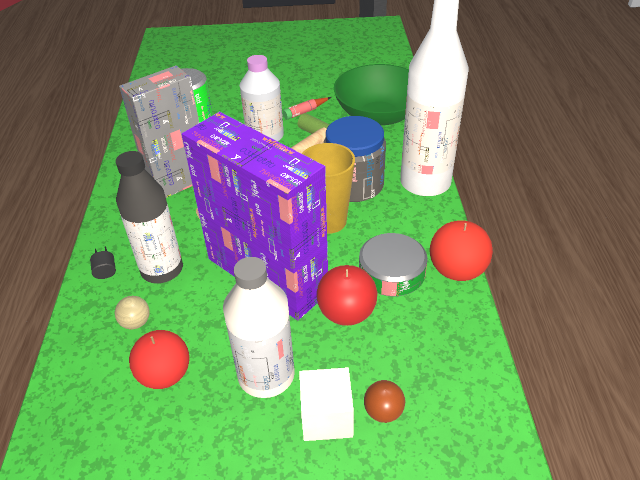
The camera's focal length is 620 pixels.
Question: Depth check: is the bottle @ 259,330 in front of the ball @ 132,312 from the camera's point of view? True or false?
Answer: true

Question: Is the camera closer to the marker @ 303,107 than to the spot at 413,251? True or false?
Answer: false

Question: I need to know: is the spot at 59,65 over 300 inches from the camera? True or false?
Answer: false

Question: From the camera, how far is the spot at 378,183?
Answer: The spot at 378,183 sits about 35.0 inches away.

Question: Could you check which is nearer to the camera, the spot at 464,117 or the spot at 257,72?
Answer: Going with the spot at 257,72.

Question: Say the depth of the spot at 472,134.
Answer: About 95.1 inches from the camera.

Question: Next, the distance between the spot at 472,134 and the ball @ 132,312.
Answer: Estimated: 76.5 inches.

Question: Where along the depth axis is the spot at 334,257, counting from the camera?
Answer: Around 32.4 inches.

